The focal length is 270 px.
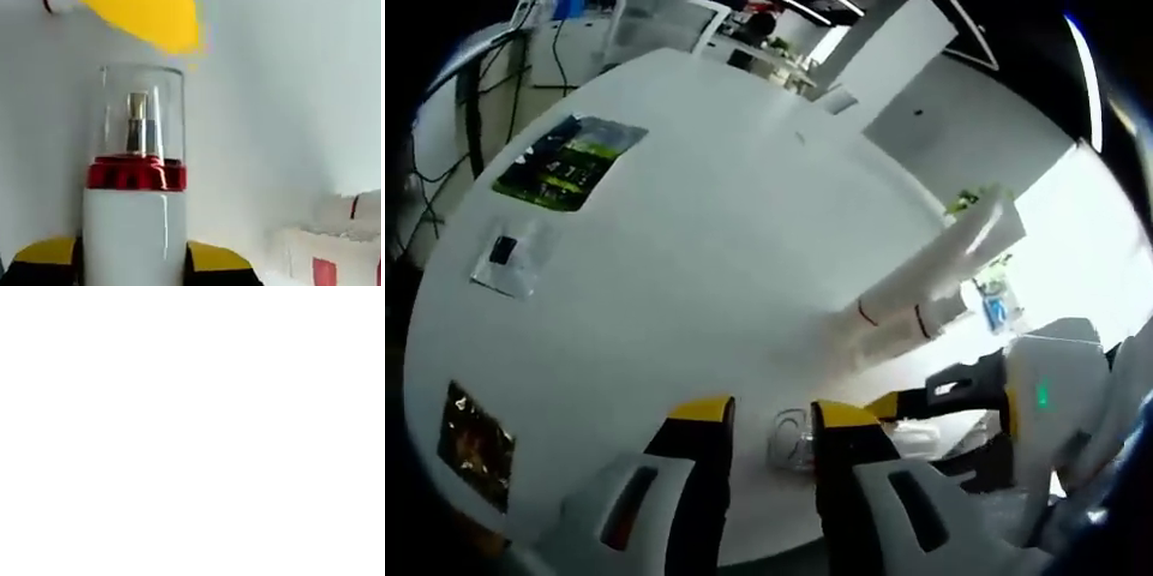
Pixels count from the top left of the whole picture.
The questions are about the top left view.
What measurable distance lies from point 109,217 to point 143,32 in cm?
6.5

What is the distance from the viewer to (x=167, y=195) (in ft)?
0.33

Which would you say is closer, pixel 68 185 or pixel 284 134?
pixel 68 185

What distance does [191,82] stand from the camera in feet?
0.47

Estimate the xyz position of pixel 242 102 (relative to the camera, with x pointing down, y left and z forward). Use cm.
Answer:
(-2.2, -2.9, 14.8)

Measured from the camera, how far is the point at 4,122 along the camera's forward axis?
11.7cm

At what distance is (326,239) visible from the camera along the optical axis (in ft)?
0.31

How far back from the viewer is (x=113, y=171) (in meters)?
0.10

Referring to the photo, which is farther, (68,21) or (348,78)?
(348,78)

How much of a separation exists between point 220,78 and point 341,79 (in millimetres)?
97

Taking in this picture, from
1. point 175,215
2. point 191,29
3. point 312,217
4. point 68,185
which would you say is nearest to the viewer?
point 191,29

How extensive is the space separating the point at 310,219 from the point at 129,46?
14.4 centimetres

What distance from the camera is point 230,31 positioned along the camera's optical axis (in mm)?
155

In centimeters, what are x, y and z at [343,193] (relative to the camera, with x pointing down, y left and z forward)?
(3.4, -10.1, 15.5)

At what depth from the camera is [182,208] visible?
10.4 centimetres

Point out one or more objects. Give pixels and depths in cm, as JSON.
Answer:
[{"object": "pump bottle", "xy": [133, 245], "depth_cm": 9.0}]

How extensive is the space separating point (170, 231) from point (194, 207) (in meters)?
0.04

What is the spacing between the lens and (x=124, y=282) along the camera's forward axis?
85 mm
